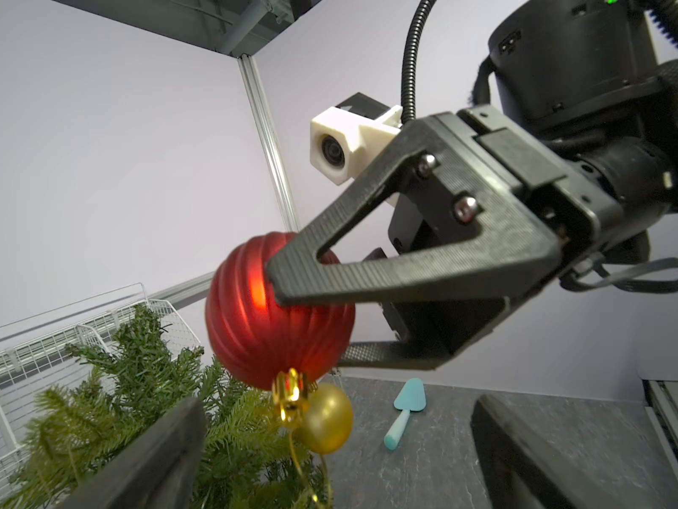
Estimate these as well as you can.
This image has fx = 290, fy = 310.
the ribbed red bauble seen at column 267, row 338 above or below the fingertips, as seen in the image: above
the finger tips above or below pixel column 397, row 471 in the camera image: above
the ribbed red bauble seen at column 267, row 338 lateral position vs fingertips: 0.020 meters to the left
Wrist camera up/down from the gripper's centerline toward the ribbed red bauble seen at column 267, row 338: up
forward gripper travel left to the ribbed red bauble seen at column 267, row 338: 0.006 meters
